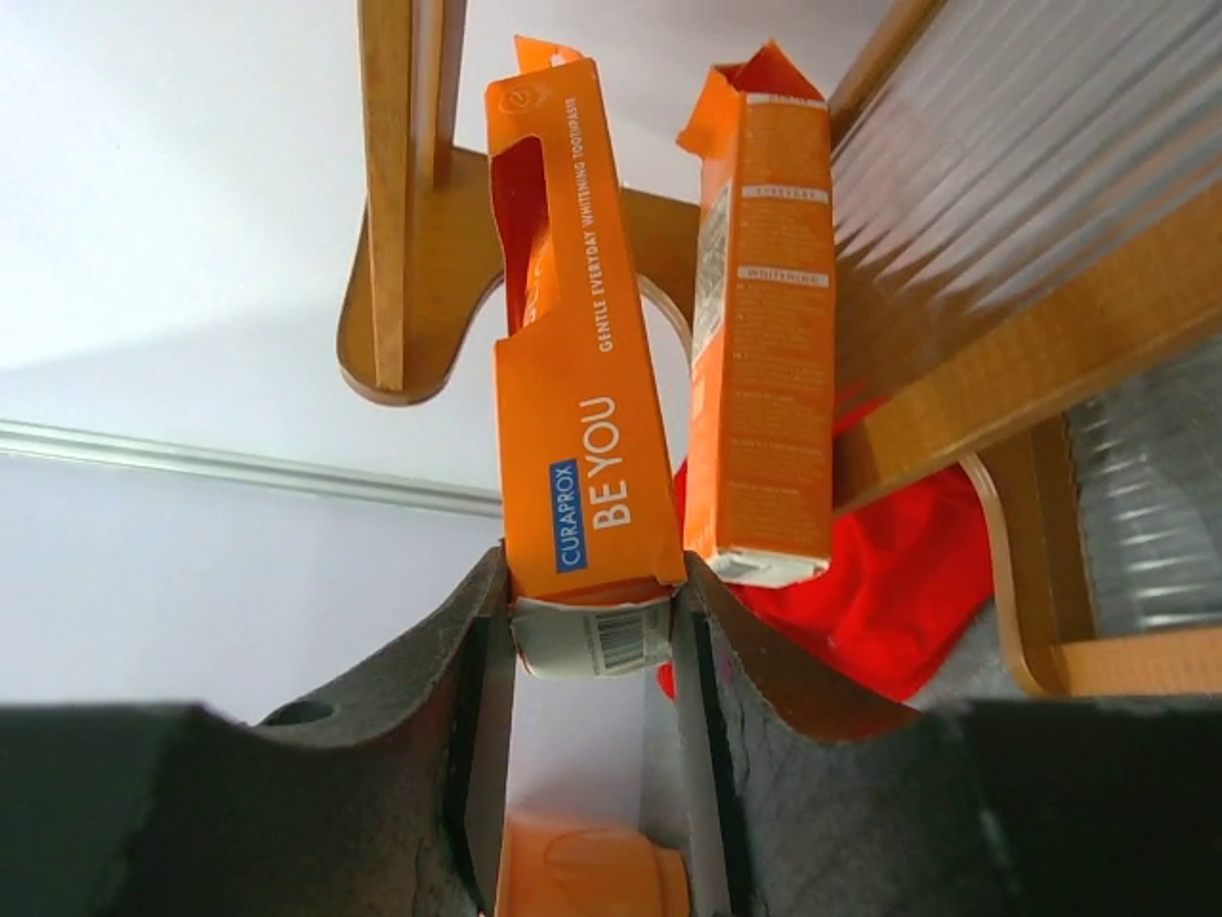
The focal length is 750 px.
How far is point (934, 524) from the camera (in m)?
0.379
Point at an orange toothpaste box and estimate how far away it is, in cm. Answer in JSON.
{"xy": [757, 132], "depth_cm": 23.5}
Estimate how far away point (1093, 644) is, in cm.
27.2
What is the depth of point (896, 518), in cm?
39.4
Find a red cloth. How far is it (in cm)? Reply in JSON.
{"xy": [905, 583], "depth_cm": 39.0}
